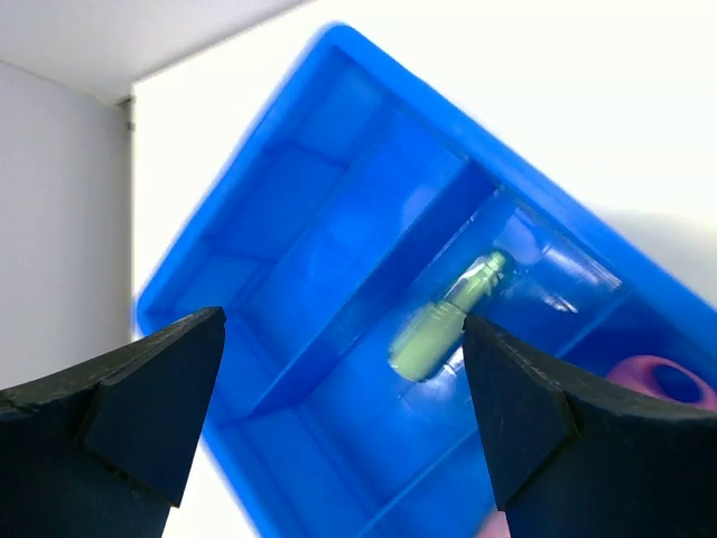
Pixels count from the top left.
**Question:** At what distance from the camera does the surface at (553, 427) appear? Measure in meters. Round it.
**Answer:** Roughly 0.08 m from the viewpoint.

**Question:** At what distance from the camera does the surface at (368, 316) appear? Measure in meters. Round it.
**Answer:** Roughly 0.25 m from the viewpoint.

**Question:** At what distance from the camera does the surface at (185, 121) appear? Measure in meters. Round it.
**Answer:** Roughly 0.37 m from the viewpoint.

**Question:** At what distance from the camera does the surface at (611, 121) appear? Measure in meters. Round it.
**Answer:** Roughly 0.22 m from the viewpoint.

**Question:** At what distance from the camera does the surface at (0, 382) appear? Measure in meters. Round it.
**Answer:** Roughly 0.34 m from the viewpoint.

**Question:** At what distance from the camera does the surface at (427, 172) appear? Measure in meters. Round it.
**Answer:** Roughly 0.26 m from the viewpoint.

